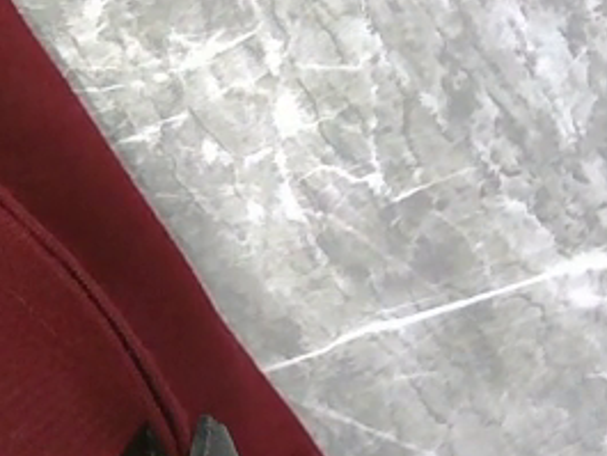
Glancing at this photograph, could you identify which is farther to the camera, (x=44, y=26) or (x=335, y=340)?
(x=335, y=340)

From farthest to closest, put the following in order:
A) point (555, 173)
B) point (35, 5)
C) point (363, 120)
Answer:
point (555, 173) → point (363, 120) → point (35, 5)

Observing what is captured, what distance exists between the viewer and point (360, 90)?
0.21 metres

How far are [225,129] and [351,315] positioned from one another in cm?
5.5

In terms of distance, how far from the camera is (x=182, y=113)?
194mm

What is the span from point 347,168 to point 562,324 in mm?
77

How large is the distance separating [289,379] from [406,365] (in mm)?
31

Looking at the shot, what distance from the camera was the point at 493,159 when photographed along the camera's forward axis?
0.22m

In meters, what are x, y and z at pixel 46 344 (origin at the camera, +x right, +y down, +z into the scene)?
(-0.053, 0.024, 0.180)

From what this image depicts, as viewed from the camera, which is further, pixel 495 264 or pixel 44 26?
pixel 495 264

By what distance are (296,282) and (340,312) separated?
14 mm

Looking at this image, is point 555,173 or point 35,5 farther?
point 555,173

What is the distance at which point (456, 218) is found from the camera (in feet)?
0.73

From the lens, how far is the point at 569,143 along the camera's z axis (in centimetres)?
23.0

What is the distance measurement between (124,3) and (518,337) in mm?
130

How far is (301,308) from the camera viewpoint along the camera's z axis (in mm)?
215

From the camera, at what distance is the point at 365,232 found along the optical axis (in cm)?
21.6

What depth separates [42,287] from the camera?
0.18 meters

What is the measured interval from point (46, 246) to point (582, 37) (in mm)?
134

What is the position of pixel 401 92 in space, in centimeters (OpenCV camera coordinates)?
(2.2, -3.0, 21.1)

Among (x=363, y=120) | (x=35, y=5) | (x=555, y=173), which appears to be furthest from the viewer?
(x=555, y=173)

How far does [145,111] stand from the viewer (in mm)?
191

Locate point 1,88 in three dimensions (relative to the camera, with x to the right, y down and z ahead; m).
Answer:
(-0.058, -0.027, 0.173)
